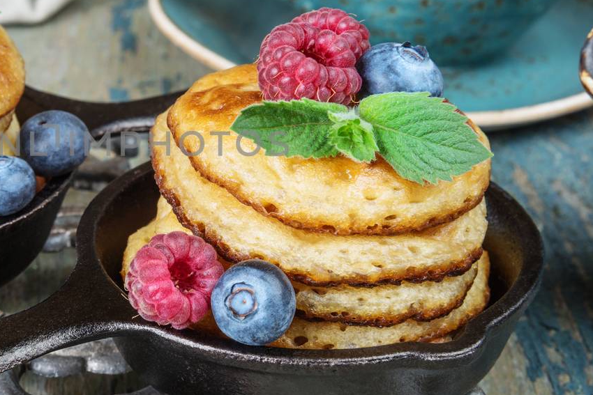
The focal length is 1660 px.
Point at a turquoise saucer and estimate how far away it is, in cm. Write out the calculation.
Pixel: (475, 90)
Opposite edges: (149, 10), (578, 50)
Size in the image = sqrt((578 - 149)**2 + (50 - 10)**2) = 431 px
Physical size ~ 14.3 cm
Distance = focal length * physical size / size in the image = 1660 * 14.3 / 431 = 55.1 cm
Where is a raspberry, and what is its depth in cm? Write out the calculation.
Pixel: (313, 58)
Opposite edges: (257, 80), (369, 35)
Size in the image = sqrt((369 - 257)**2 + (80 - 35)**2) = 121 px
Physical size ~ 2.6 cm
Distance = focal length * physical size / size in the image = 1660 * 2.6 / 121 = 35.7 cm
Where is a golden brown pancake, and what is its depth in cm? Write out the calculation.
Pixel: (342, 297)
Opposite edges: (128, 240), (456, 307)
Size in the image = sqrt((456 - 128)**2 + (307 - 240)**2) = 335 px
Physical size ~ 7.2 cm
Distance = focal length * physical size / size in the image = 1660 * 7.2 / 335 = 35.7 cm
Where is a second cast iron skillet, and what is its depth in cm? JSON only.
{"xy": [188, 353], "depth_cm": 35.0}
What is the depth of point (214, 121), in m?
0.368
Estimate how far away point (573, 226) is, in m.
0.470
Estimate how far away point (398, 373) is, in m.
0.342
